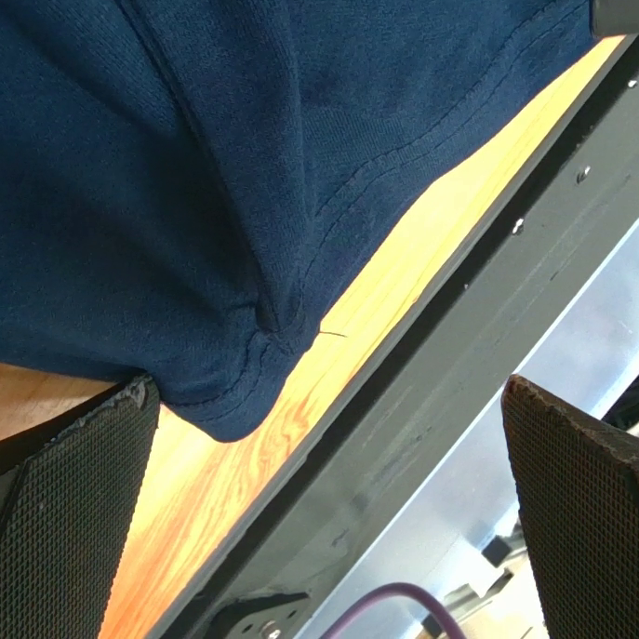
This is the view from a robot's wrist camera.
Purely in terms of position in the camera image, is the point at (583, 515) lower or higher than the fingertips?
Lower.

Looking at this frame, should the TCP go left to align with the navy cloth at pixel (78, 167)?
Yes.

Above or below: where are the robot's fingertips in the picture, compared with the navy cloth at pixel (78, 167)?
Below.

